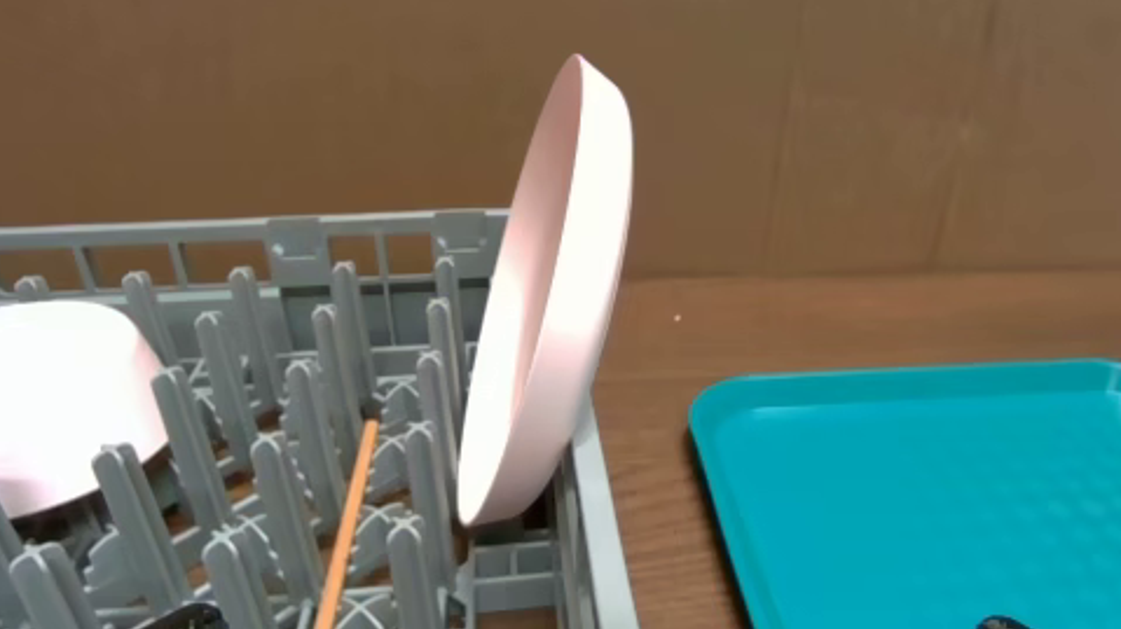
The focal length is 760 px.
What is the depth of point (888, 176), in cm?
59.0
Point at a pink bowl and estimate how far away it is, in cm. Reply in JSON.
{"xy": [555, 281], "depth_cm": 21.3}
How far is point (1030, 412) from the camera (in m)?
0.439
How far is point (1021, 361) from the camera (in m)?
0.498
